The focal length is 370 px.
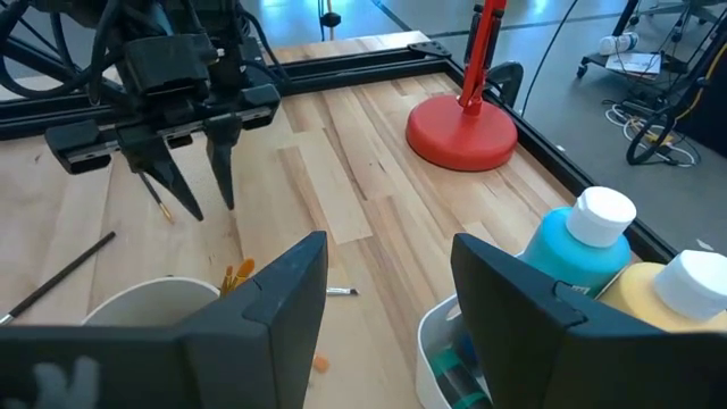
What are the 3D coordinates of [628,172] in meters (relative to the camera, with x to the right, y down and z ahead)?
(1.377, -0.175, 1.868)

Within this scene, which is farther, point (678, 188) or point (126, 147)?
point (678, 188)

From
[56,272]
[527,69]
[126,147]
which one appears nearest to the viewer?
[126,147]

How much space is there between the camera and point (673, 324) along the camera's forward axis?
174mm

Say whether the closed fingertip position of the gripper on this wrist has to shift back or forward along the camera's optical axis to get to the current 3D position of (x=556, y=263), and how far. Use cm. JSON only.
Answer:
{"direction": "forward", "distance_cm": 10.2}

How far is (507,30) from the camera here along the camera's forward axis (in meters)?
3.13

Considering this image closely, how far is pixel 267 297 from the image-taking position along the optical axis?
0.218 feet

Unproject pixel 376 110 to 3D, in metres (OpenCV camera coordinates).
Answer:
(0.025, -0.144, 0.557)

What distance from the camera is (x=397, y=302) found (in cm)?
33.6

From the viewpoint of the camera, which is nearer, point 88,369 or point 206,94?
point 88,369

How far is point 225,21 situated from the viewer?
46.9 cm

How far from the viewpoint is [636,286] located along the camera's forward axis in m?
0.19

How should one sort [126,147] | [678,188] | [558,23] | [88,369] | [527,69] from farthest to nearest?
[558,23] → [527,69] → [678,188] → [126,147] → [88,369]

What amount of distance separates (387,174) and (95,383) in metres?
0.43

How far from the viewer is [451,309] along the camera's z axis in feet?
0.85

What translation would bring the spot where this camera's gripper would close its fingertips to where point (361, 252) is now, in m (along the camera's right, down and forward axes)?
(-0.009, 0.029, 0.265)

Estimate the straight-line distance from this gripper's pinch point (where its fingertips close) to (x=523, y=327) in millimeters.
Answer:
45

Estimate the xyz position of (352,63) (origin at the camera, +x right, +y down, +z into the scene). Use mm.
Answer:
(-13, -246, 631)

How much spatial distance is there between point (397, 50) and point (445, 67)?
9.5cm

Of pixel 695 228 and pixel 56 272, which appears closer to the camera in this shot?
pixel 56 272

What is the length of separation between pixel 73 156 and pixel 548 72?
2.96 metres

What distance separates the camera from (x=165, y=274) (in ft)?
1.15

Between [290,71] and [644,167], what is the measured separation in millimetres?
2049

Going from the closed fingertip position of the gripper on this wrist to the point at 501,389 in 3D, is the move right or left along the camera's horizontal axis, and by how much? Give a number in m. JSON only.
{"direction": "right", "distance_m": 0.020}

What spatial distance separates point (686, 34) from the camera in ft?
9.94

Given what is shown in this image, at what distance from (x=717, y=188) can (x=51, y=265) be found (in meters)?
2.53

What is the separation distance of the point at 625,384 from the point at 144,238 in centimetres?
42.0
